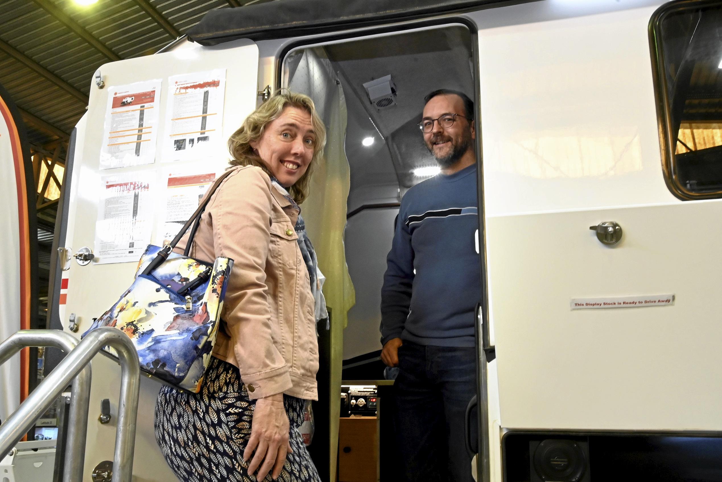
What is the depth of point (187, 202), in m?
2.322
